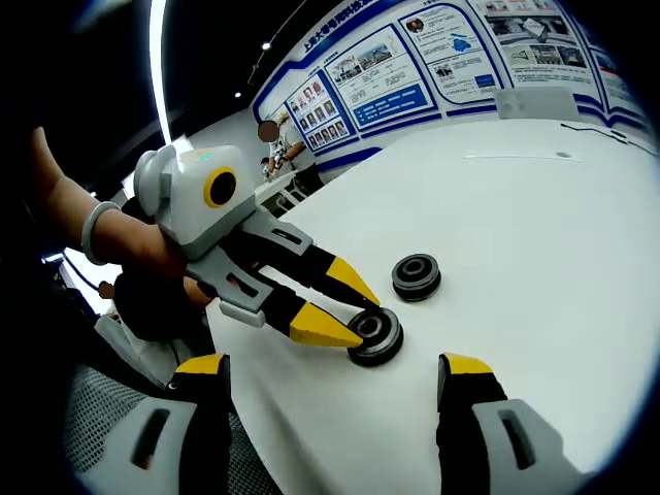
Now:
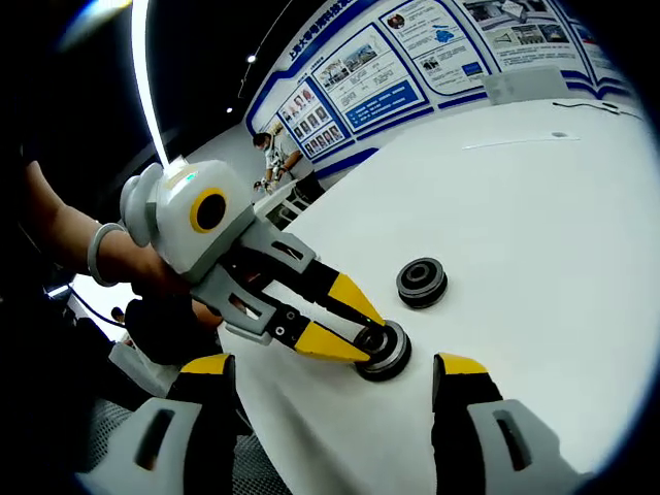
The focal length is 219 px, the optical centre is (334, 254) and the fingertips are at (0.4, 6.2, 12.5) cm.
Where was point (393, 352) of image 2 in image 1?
[386, 338]
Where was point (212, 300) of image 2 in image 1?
[209, 277]
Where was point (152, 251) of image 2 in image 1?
[153, 227]
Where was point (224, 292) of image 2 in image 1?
[222, 270]
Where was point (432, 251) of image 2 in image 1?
[428, 248]
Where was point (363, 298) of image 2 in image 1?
[361, 281]
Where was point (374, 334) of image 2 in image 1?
[369, 319]
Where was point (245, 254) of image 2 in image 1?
[245, 238]
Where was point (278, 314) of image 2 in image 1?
[275, 293]
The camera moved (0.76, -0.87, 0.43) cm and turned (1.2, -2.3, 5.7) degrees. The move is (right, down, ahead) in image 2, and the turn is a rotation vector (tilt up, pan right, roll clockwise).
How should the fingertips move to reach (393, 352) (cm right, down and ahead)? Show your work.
In image 1: (386, 338)
Lens distortion: too large to triangulate
Depth by eye: about 12.8 cm
Right of the camera: about 3.9 cm
Down from the camera: about 6.3 cm
Offset = (right, down, depth) - fingertips = (3.9, 6.3, 12.8) - (0.4, 6.2, 12.5) = (3.5, 0.1, 0.3) cm
Between the fingers? maybe
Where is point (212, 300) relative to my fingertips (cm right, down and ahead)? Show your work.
In image 1: (209, 277)
Lens distortion: too large to triangulate
Depth by eye: about 13.1 cm
Right of the camera: about -8.3 cm
Down from the camera: about 3.1 cm
Offset = (right, down, depth) - fingertips = (-8.3, 3.1, 13.1) - (0.4, 6.2, 12.5) = (-8.7, -3.1, 0.6) cm
Between the fingers? no
